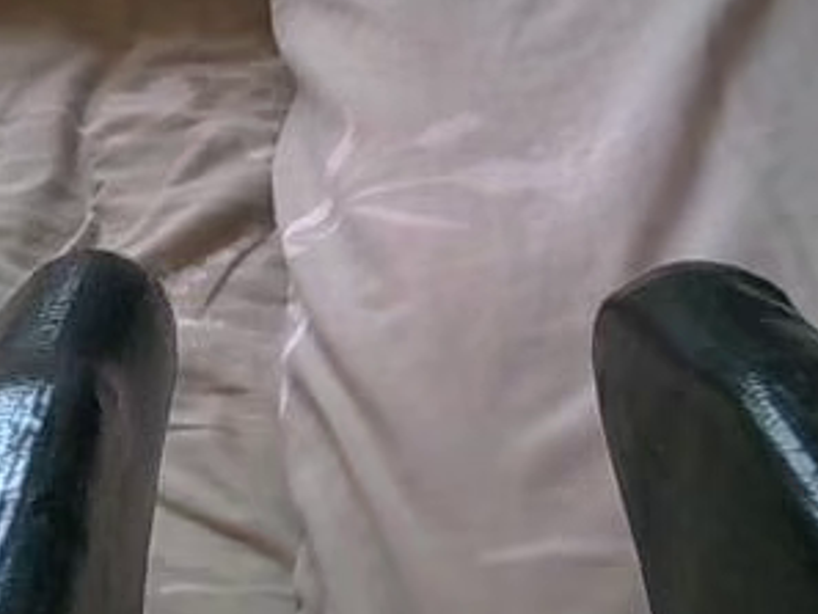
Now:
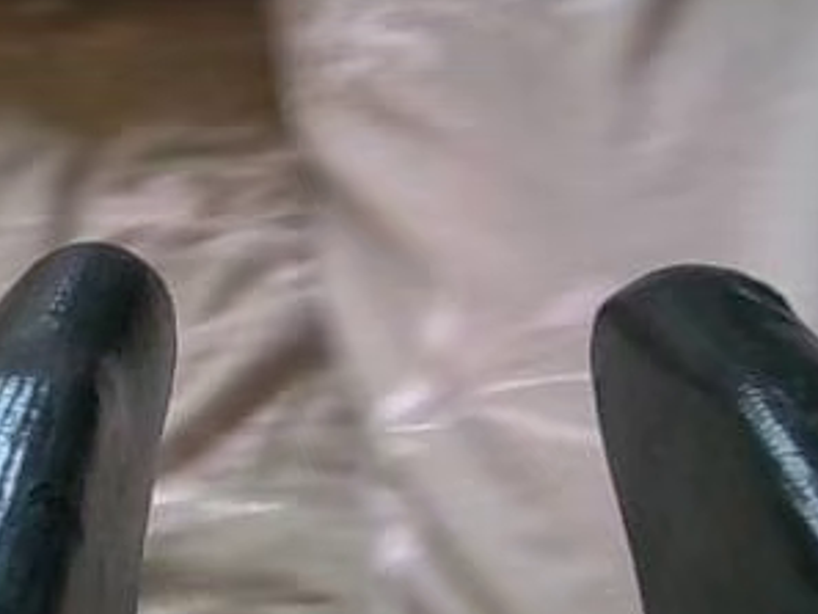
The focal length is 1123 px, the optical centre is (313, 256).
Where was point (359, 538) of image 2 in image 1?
[274, 350]
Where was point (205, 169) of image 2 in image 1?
[201, 72]
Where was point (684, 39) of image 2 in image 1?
out of view
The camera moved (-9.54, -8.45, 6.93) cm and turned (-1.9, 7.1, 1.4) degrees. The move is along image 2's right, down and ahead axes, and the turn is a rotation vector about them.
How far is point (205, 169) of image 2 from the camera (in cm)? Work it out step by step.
In image 1: (201, 72)
Lens distortion: small
With the camera's turn undone = (201, 72) rotated by (1.9, -7.1, -1.4) degrees = (52, 34)
Parallax in x = 52 - 205 = -153 px
Pixels from centre = 52 - 313 = -261 px
Depth = (focal length * move right - pixels from centre * move ahead) / parallax = (1123 * (-9.54) - (-261) * 6.93) / (-153) = (-10713.42 - (-1808.73)) / (-153) = -8904.69 / (-153) = 58.2 cm
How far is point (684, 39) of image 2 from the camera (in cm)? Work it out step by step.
In image 1: out of view, so can't triangulate
Depth ~ 49.7 cm
